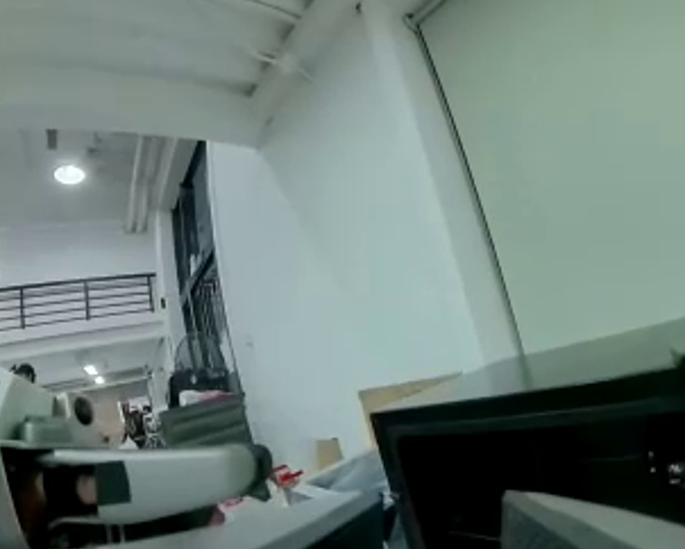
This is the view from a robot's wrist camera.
true distance the spot at (604, 182) to the spot at (423, 193) (meters): 0.58
camera-nearest of the spot at (604, 182) and the spot at (423, 193): spot at (604, 182)
greater camera distance (the spot at (416, 203), the spot at (314, 85)): spot at (314, 85)
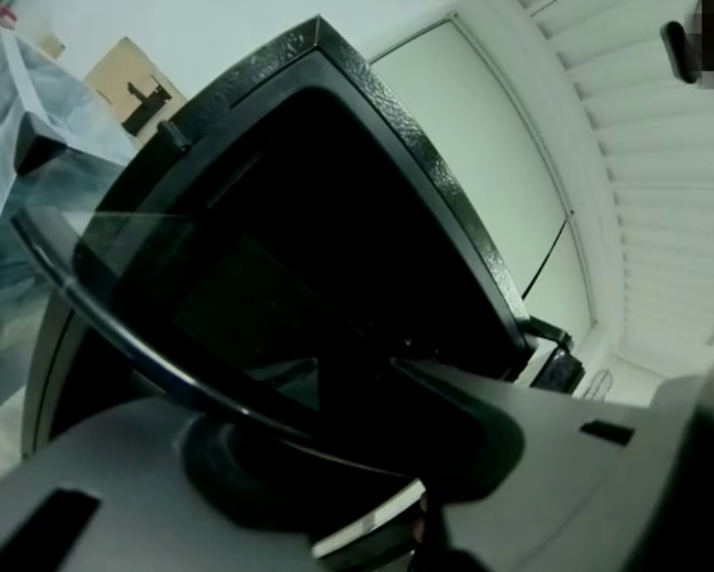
true distance the spot at (459, 232) to the spot at (209, 130) (meters): 0.16
camera-nearest of the spot at (209, 130) and the spot at (465, 93): spot at (209, 130)
greater camera distance (the spot at (459, 232), the spot at (398, 147)): spot at (459, 232)
